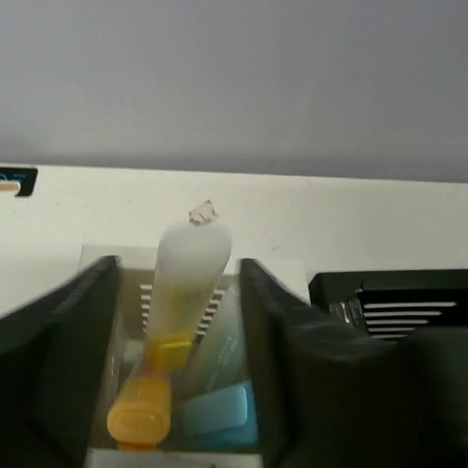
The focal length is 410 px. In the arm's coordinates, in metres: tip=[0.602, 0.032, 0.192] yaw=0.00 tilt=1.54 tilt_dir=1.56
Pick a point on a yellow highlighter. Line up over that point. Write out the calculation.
Yellow highlighter: pixel (138, 418)
Going straight down, the gripper lands at: (163, 393)
Offset right in the picture ≈ -0.011 m
Offset up in the picture ≈ -0.045 m
Picture right, in the arm's axes = (cos(yaw), sin(yaw)) = (cos(0.00), sin(0.00)) = (1.000, 0.000)
Picture up, in the arm's axes = (-sin(yaw), cos(yaw)) = (0.000, 1.000)
Move = offset right * picture right + offset up * picture up = -0.011 * (1.000, 0.000) + (-0.045) * (0.000, 1.000) = (-0.011, -0.045) m
New position = tip + move = (0.602, 0.032) + (-0.011, -0.045) = (0.591, -0.013) m
Length of the move = sqrt((-0.011)^2 + (-0.045)^2) = 0.046 m
Already lined up (within 0.02 m)? 0.046 >= 0.02, so no
